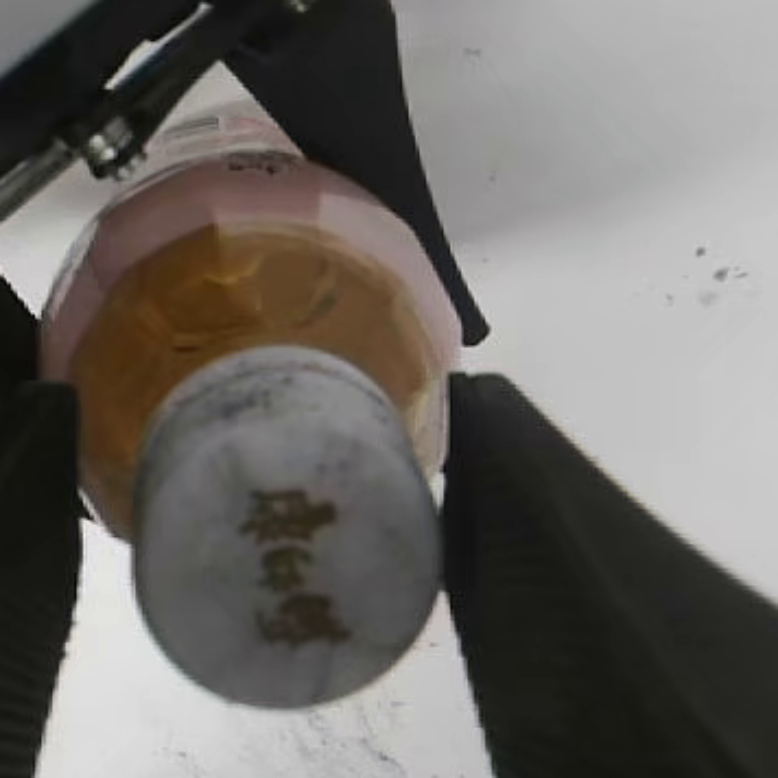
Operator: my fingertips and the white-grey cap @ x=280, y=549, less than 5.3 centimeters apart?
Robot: yes
